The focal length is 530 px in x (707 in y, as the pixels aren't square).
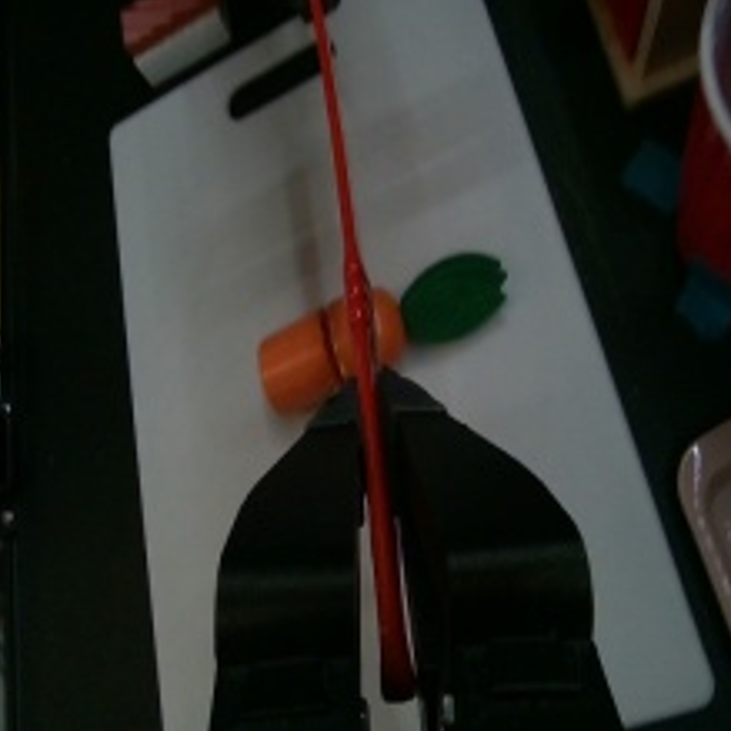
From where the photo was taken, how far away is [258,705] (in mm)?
69

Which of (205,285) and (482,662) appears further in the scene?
(205,285)

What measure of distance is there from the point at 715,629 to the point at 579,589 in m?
0.232

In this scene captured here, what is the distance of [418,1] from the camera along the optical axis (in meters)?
0.354

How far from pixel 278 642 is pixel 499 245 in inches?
10.42

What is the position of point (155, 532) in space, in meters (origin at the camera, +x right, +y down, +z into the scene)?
(-0.135, 0.080, 0.335)

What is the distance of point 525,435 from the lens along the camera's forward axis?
0.935 ft

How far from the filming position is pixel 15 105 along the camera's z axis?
0.448m

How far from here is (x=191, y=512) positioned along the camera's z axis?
330mm

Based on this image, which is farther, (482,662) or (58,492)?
(58,492)

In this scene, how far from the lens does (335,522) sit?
0.082 m

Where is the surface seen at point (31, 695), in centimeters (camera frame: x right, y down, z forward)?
(-22.0, 16.3, 34.1)

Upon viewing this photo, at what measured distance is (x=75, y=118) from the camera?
16.73 inches

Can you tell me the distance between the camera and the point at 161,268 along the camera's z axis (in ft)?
1.213

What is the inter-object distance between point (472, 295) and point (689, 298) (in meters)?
0.112

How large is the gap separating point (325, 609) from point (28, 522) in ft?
1.247

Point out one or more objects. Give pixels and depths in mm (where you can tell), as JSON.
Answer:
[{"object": "carrot", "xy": [338, 342]}, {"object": "white board", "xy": [238, 255], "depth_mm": 354}]
